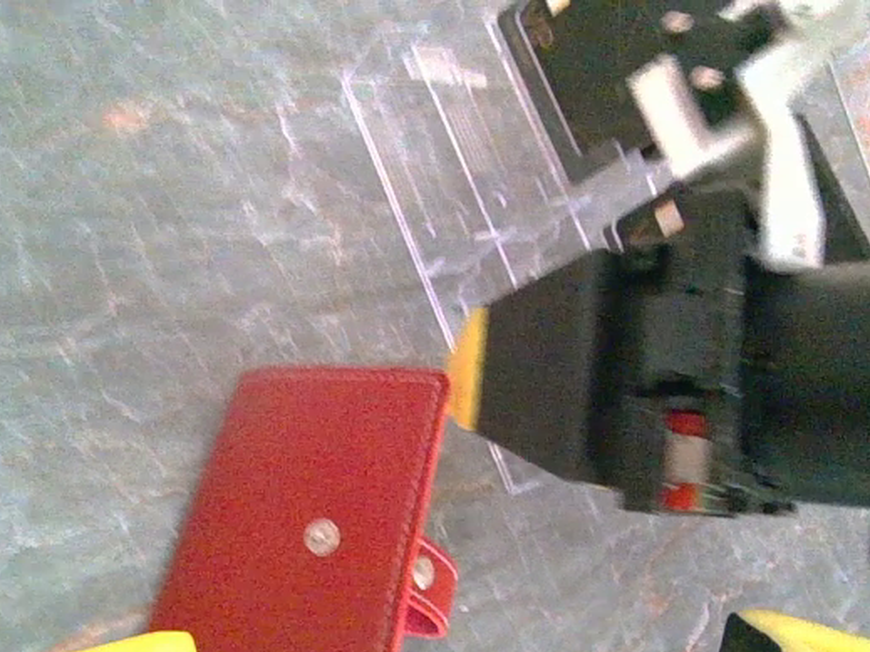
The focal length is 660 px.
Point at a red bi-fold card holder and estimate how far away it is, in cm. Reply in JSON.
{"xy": [302, 577], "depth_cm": 17.0}
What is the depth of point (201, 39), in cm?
26.3
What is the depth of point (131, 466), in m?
0.20
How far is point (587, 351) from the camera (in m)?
0.16
